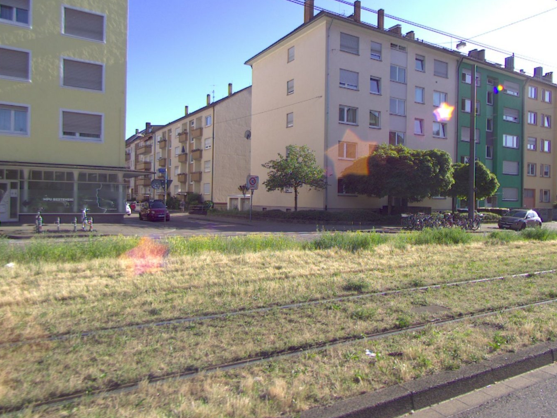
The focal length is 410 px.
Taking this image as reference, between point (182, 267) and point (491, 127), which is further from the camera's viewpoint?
point (491, 127)

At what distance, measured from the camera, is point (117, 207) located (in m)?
24.0

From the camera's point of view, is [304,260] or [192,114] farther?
[192,114]

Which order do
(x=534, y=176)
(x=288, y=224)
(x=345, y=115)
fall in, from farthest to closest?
(x=534, y=176), (x=345, y=115), (x=288, y=224)

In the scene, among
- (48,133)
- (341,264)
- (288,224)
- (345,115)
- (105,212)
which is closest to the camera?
(341,264)

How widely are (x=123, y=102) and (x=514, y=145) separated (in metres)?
42.3

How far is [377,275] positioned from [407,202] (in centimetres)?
3083

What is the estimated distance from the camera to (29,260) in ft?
26.5

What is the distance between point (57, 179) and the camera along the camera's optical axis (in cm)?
2210

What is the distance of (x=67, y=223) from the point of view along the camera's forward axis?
2166 cm

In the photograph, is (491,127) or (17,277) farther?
(491,127)

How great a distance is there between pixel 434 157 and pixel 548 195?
101 ft

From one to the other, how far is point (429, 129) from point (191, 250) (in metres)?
34.0

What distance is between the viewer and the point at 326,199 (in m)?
32.3

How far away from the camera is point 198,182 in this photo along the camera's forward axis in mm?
55959

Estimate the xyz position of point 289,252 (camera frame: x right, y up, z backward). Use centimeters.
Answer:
(28, -105, -1033)

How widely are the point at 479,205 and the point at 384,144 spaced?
585 inches

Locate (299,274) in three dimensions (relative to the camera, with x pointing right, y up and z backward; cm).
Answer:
(39, -119, -779)

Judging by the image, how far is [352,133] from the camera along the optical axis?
33484 millimetres

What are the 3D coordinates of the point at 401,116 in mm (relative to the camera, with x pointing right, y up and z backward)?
(11057, 8012, -36573)

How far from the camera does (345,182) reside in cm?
3025

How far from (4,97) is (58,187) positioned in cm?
756

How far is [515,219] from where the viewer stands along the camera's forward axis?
29.9m
